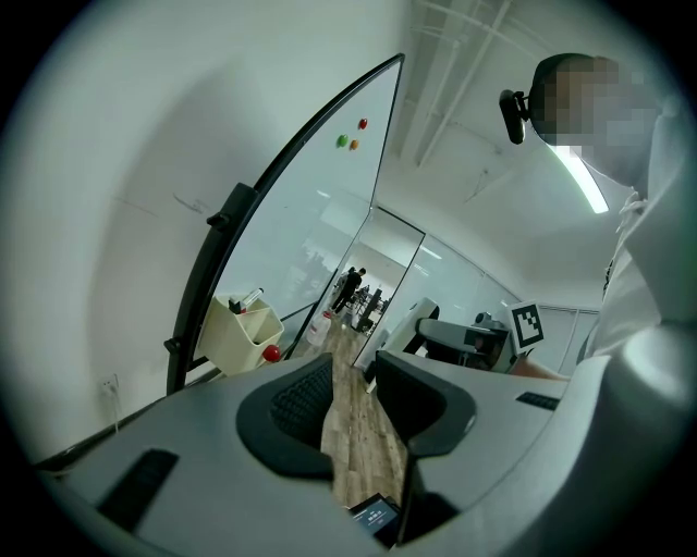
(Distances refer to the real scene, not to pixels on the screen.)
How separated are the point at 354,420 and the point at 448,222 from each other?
305.1 centimetres

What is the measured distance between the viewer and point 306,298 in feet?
3.03

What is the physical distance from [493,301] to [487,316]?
3175 mm

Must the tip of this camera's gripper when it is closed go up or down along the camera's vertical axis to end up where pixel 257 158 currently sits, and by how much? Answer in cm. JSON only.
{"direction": "up", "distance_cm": 21.0}

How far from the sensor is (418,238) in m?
2.62

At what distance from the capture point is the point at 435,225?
2.50 m

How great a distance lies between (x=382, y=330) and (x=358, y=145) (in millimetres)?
2404

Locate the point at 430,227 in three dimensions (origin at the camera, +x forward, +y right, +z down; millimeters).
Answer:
(2492, 1331, -788)

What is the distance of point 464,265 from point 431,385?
2986mm

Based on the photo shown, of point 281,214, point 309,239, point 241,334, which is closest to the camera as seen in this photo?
point 241,334

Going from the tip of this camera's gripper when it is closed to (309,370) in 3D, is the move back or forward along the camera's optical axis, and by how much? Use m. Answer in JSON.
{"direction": "back", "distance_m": 0.029}

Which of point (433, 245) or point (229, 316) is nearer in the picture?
point (229, 316)

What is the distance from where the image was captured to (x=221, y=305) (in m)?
0.22

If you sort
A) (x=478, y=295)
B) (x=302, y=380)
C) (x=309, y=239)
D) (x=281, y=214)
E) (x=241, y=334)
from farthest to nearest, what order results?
(x=478, y=295), (x=309, y=239), (x=281, y=214), (x=241, y=334), (x=302, y=380)

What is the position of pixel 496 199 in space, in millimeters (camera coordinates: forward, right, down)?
(2208, 2611, -1363)

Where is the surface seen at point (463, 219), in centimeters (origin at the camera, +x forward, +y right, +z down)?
(244.6, 197.0, -98.3)

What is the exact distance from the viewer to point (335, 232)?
0.75m

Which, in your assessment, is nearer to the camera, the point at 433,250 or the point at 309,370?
the point at 309,370

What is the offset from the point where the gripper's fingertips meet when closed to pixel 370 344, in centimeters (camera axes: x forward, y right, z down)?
(231.0, 31.9, 100.9)

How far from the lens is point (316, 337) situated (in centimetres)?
236.7

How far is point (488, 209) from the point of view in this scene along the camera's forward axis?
2.33m

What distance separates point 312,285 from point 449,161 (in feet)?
9.84

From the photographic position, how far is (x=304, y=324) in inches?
55.58

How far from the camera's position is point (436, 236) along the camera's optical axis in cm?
240.1

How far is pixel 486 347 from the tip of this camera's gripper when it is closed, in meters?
0.18

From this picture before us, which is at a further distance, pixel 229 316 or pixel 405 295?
pixel 405 295
